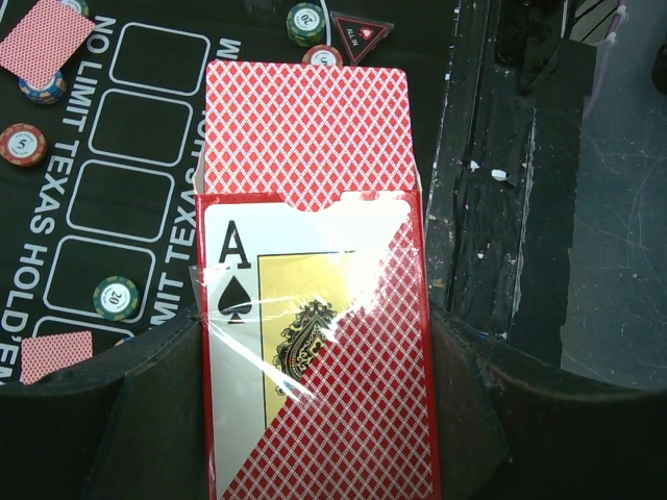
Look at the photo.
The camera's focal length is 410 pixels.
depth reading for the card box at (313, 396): 0.111 meters
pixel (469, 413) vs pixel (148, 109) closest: pixel (469, 413)
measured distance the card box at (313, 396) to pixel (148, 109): 0.401 meters
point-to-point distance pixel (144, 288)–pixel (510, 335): 0.362 meters
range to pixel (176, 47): 0.430 meters
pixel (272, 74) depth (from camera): 0.127 meters
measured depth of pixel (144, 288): 0.389 meters
